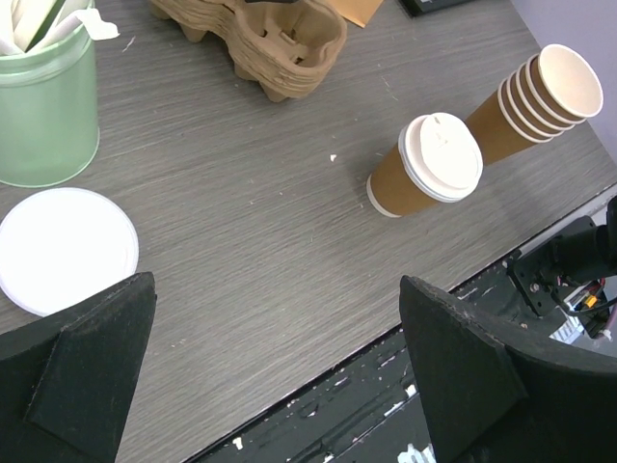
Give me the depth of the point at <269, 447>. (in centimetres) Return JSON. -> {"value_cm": 34.1}
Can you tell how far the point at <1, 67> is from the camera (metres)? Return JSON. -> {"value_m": 0.206}
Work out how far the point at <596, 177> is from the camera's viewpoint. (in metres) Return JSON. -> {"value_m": 0.677}
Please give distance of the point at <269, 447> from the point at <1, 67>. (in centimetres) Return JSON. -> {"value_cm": 32.3}
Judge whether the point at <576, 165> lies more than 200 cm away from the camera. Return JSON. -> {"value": false}
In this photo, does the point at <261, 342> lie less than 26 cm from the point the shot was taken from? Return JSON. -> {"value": false}
